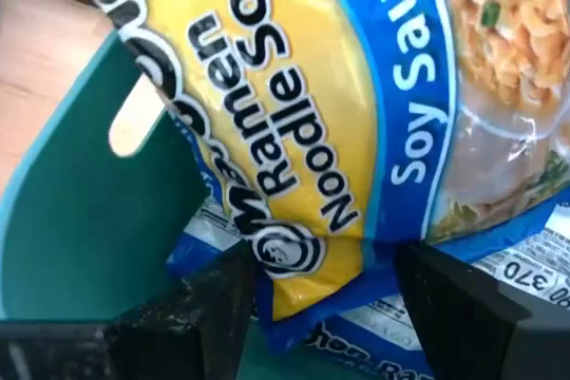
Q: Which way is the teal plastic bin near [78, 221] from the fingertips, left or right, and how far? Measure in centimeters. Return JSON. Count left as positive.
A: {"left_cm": 6.2}
